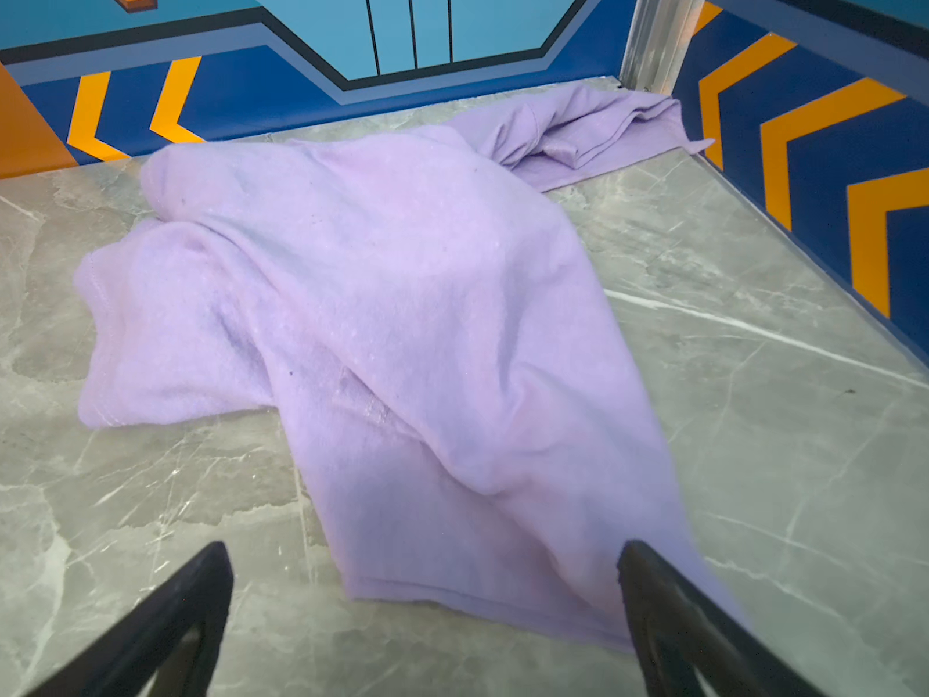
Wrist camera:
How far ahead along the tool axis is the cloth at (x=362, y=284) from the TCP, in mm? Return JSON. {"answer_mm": 98}
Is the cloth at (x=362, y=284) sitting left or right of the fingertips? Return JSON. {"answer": "left"}
